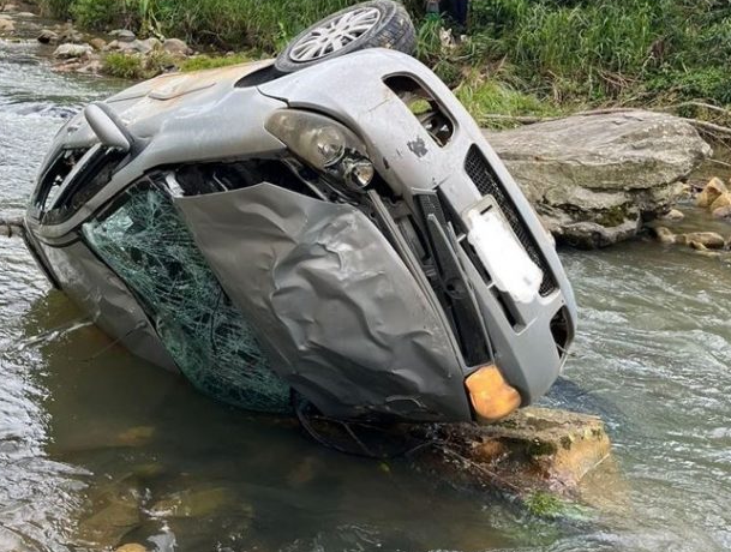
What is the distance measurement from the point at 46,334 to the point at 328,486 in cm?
208

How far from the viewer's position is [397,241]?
9.88 ft

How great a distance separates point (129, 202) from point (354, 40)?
1.05 m

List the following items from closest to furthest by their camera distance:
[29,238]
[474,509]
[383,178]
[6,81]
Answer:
1. [383,178]
2. [474,509]
3. [29,238]
4. [6,81]

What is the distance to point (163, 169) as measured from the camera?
3.40 m

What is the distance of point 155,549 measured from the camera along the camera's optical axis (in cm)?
327

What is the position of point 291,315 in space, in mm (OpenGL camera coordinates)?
(-242, -127, -3135)

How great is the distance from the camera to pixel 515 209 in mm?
3338

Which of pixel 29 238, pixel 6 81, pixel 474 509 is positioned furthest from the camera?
pixel 6 81

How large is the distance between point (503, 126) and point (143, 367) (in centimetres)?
688

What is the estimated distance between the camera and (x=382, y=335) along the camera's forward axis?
10.1ft

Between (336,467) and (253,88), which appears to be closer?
(253,88)

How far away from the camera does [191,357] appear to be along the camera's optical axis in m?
3.94

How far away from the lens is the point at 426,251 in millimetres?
3065

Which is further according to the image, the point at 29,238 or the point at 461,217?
the point at 29,238

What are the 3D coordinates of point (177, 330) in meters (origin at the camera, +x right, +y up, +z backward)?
(-0.75, -0.22, -3.84)

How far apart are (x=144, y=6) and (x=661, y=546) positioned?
1590 cm

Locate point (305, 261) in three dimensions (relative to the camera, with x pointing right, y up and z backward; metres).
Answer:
(-0.19, 0.05, -3.05)

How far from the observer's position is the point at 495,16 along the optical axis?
14.3 metres

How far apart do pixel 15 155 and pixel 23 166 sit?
1.55ft

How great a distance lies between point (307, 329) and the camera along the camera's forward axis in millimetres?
3141

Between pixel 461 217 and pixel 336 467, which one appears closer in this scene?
pixel 461 217

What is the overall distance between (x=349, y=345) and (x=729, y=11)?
39.4 ft
